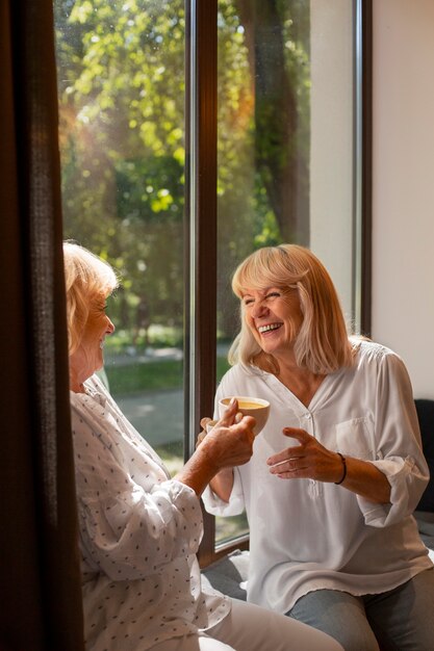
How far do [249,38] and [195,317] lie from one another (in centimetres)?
110

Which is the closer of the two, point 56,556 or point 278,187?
point 56,556

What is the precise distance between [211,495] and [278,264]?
627mm

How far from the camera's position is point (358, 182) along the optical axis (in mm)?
3129

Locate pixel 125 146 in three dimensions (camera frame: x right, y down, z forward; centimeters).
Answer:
(-28, -55, 219)

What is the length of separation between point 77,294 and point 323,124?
2.01 meters

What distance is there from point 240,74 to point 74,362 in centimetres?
159

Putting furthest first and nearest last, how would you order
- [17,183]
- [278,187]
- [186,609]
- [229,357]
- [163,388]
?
[278,187] > [163,388] > [229,357] > [186,609] > [17,183]

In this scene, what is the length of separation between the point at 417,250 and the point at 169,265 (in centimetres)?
116

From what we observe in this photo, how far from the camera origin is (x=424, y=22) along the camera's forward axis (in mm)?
2924

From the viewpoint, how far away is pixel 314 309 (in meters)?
1.84

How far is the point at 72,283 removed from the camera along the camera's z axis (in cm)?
136

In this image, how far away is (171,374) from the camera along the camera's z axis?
243 cm

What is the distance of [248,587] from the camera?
73.4 inches

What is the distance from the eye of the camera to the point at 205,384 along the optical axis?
2.33 m

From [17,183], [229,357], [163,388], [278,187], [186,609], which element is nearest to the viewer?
[17,183]

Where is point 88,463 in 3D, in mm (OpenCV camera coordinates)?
(-223, 240, 1249)

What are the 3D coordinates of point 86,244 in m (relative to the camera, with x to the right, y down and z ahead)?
(-0.37, -0.23, 2.06)

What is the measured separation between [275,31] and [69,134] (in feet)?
4.06

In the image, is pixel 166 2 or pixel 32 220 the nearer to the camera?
pixel 32 220

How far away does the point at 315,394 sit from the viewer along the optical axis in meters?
1.86

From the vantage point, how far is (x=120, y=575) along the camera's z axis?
1264 millimetres
